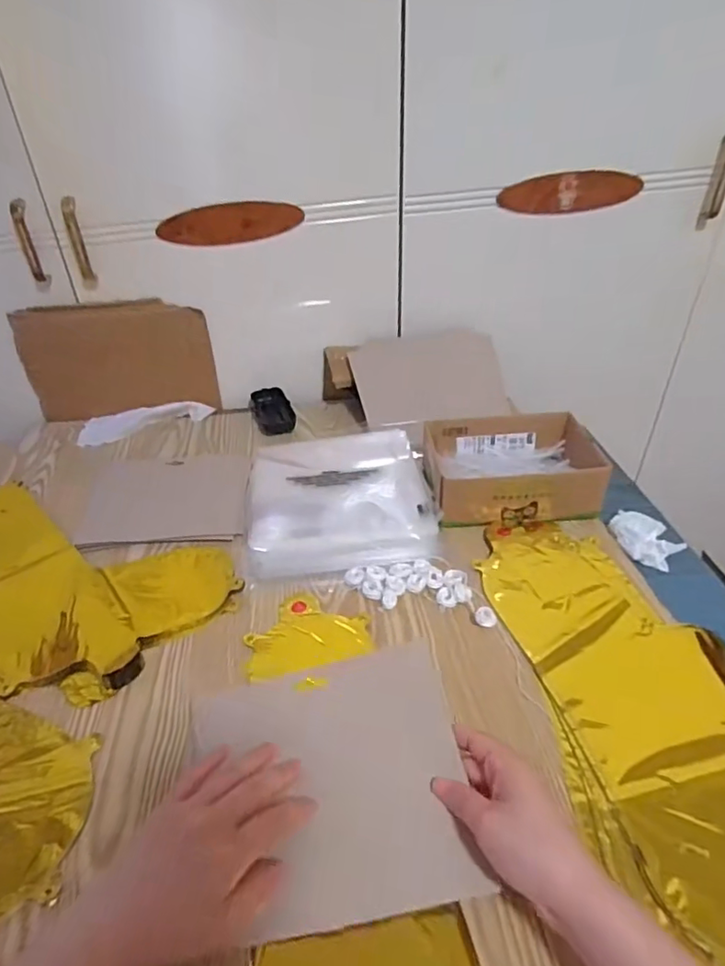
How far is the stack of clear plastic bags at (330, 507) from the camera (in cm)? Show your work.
Edges: (246, 517), (438, 517)
True size ~ 23.5 cm
Size in pixels = 438 - 246 = 192 px
Focal length ~ 560 px
Depth = focal length * true size / size in pixels = 560 * 23.5 / 192 = 68.5 cm
